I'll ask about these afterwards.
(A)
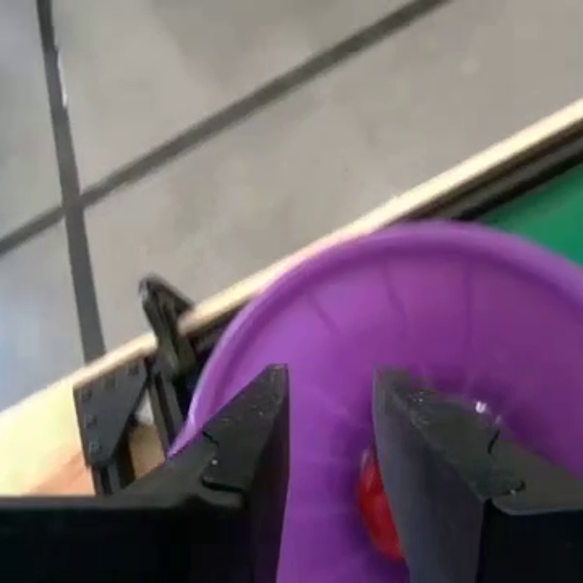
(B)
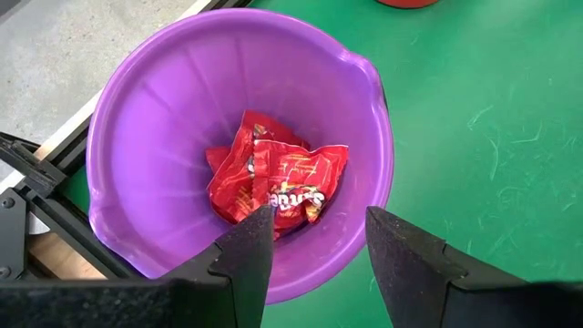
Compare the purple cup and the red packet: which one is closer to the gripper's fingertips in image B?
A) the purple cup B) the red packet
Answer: B
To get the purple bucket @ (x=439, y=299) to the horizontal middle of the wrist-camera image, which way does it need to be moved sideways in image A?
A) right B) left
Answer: B
